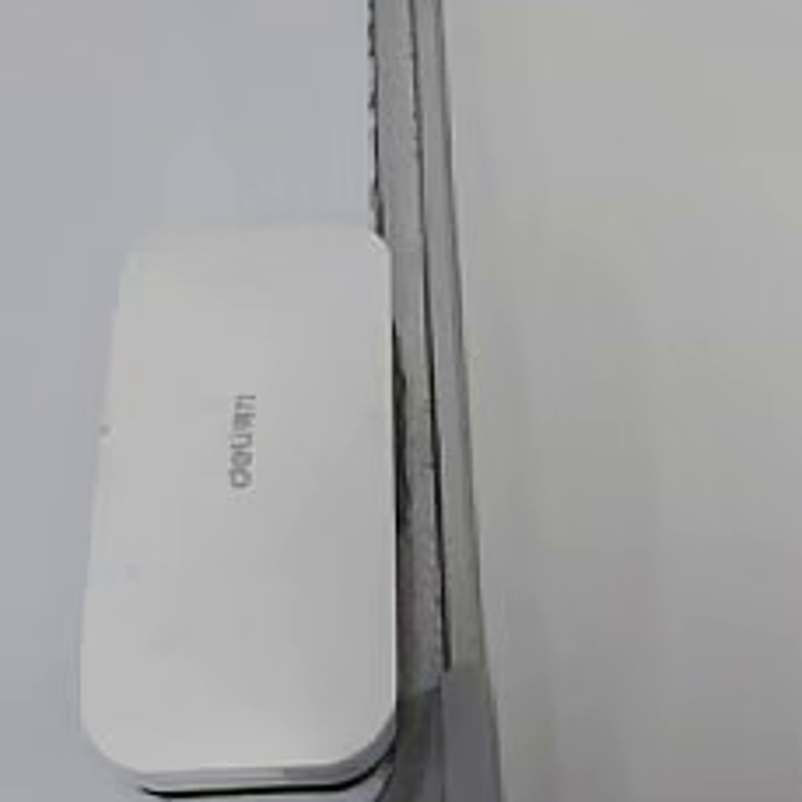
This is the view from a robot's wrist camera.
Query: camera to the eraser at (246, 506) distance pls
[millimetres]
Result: 351 mm, roughly.
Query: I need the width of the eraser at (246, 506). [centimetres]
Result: Close to 6.1 cm.
